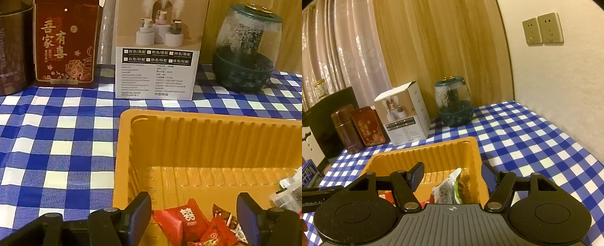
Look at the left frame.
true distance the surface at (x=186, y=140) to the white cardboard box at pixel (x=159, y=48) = 16.3 cm
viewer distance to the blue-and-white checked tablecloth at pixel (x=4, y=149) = 31.6 cm
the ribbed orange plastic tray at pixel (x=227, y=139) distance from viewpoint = 31.5 cm
